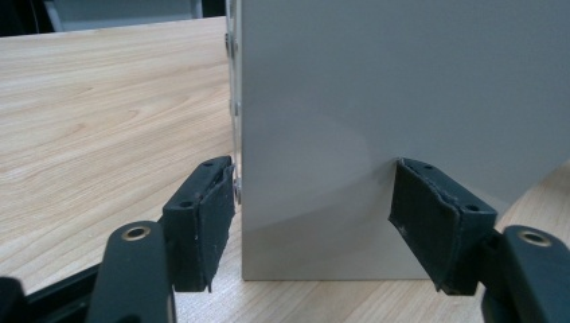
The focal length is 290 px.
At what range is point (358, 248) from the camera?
131mm

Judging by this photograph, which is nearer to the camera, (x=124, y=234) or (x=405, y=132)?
(x=124, y=234)

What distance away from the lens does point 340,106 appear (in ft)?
0.279

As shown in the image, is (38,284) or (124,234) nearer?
(124,234)

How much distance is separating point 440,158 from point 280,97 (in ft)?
0.188

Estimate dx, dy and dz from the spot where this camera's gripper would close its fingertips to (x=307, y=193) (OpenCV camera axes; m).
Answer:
(-0.002, 0.003, -0.012)

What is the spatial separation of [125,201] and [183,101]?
0.128m

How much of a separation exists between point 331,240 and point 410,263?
5.0 cm

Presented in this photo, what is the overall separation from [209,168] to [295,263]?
0.068m

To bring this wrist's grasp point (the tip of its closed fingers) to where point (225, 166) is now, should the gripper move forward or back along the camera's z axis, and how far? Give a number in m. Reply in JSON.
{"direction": "back", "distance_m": 0.018}

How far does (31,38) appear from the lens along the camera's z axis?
0.351 m

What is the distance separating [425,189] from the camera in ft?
0.267

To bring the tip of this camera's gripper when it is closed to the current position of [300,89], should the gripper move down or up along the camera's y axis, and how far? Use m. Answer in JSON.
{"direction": "up", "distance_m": 0.028}

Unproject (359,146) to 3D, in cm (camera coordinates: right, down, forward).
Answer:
(2.3, -0.5, 9.2)

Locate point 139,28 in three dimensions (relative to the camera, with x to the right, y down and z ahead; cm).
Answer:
(-21.3, -19.3, 42.2)

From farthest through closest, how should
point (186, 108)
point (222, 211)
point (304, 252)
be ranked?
point (186, 108), point (304, 252), point (222, 211)

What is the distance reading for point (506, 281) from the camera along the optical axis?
62 mm

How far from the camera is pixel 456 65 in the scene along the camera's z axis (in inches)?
3.15

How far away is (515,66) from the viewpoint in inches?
3.19

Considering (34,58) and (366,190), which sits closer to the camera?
(366,190)

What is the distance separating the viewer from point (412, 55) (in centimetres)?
7.8

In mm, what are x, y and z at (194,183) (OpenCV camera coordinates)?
(-26, 6, 83)

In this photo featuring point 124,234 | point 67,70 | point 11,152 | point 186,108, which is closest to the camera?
point 124,234

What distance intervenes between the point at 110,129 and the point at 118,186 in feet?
0.225

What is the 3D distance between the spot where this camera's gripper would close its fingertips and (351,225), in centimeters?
2.6

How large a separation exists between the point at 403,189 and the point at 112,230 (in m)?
0.154

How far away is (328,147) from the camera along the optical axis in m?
0.092
